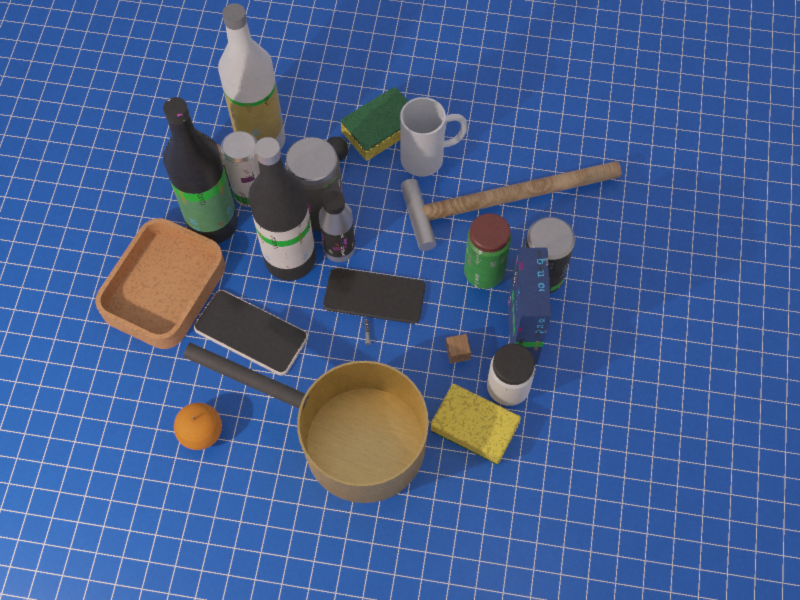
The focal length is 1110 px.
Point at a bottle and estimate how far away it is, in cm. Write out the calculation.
Pixel: (249, 81)
Opposite edges: (222, 83), (273, 73)
Span in the image = √((273 − 222)² + (83 − 73)²) = 52 px
Real span ≈ 7.2 cm
Depth = focal length × real span ÷ span in the image = 1110 × 7.2 ÷ 52 = 153.7 cm
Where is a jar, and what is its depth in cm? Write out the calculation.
Pixel: (511, 374)
Opposite edges: (490, 369), (532, 379)
Span in the image = √((532 − 490)² + (379 − 369)²) = 43 px
Real span ≈ 5.6 cm
Depth = focal length × real span ÷ span in the image = 1110 × 5.6 ÷ 43 = 144.6 cm
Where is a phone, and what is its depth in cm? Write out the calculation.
Pixel: (251, 332)
Opposite edges: (205, 309), (297, 355)
Span in the image = √((297 − 205)² + (355 − 309)²) = 103 px
Real span ≈ 15.2 cm
Depth = focal length × real span ÷ span in the image = 1110 × 15.2 ÷ 103 = 163.8 cm
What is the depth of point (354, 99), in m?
1.762
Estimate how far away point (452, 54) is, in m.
1.798
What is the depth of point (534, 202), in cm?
168.3
